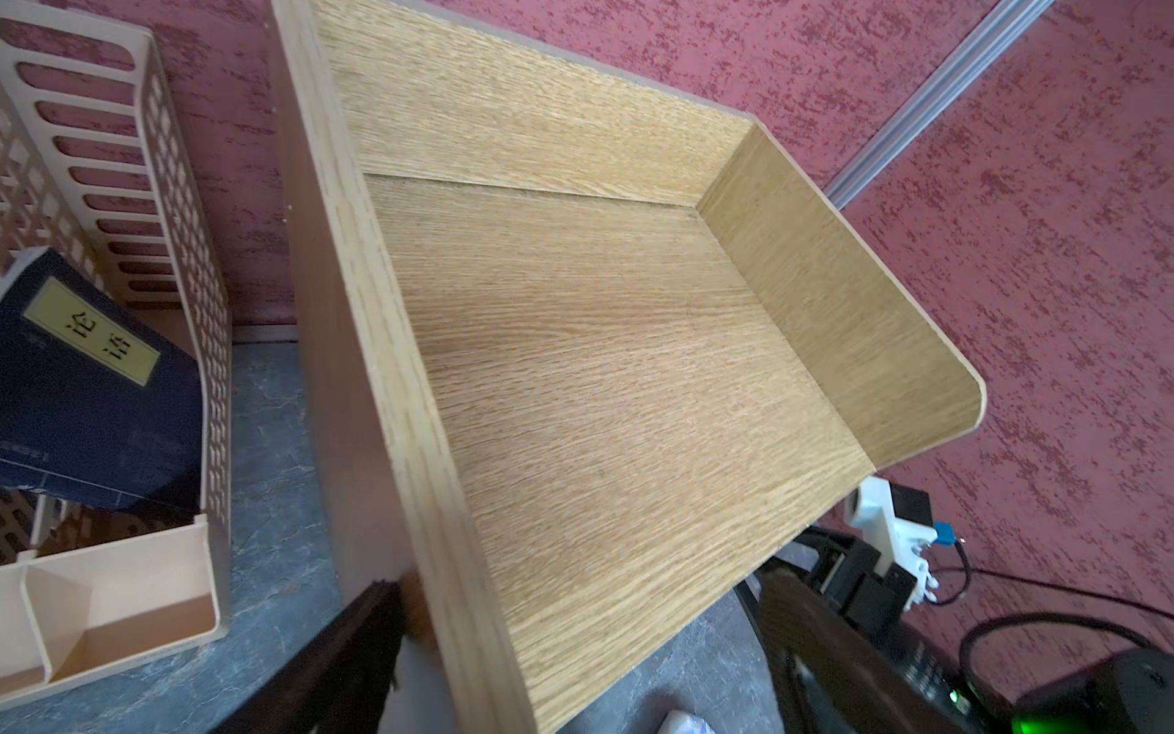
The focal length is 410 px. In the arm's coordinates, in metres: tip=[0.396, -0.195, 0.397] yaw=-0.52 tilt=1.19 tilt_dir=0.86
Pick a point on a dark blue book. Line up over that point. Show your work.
Dark blue book: at (99, 393)
Going straight down, the gripper lands at: (496, 638)
Gap right in the picture ≈ -0.255 m
Gap up in the picture ≈ 0.151 m
Picture right, in the arm's axes = (cos(yaw), sin(yaw)) = (cos(-0.52), sin(-0.52)) = (0.868, -0.497)
Picture up, in the arm's axes = (-sin(yaw), cos(yaw)) = (0.497, 0.868)
Move = gap right × picture right + gap up × picture up = -0.255 × (0.868, -0.497) + 0.151 × (0.497, 0.868) = (-0.146, 0.258) m
Goal = tip + move = (0.396, -0.195) + (-0.146, 0.258) = (0.250, 0.063) m
Distance to move = √((-0.146)² + 0.258²) = 0.296 m
Lined up before the move (within 0.02 m)? 0.296 ≥ 0.02, so no
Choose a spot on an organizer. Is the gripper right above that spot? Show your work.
Organizer: at (104, 607)
Going straight down, the gripper lands at: (496, 638)
Gap right in the picture ≈ -0.221 m
Gap up in the picture ≈ 0.040 m
Picture right, in the arm's axes = (cos(yaw), sin(yaw)) = (cos(-0.52), sin(-0.52)) = (0.868, -0.497)
Picture up, in the arm's axes = (-sin(yaw), cos(yaw)) = (0.497, 0.868)
Move = gap right × picture right + gap up × picture up = -0.221 × (0.868, -0.497) + 0.040 × (0.497, 0.868) = (-0.172, 0.145) m
Goal = tip + move = (0.396, -0.195) + (-0.172, 0.145) = (0.224, -0.050) m
Distance to move = √((-0.172)² + 0.145²) = 0.225 m
Lined up (within 0.02 m)? 0.225 ≥ 0.02, so no
